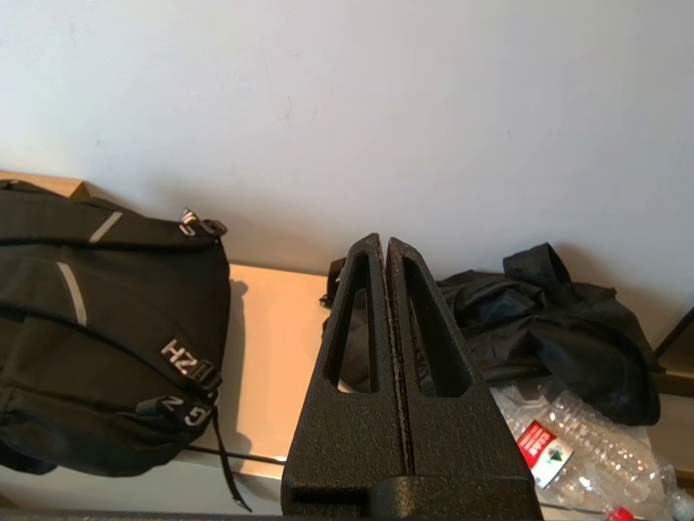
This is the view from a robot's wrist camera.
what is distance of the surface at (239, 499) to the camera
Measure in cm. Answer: 63.5 cm
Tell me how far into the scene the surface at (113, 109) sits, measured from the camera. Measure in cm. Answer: 67.1 cm
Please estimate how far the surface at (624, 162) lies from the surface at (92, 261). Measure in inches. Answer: 26.7 in
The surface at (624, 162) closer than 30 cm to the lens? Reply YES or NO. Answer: NO
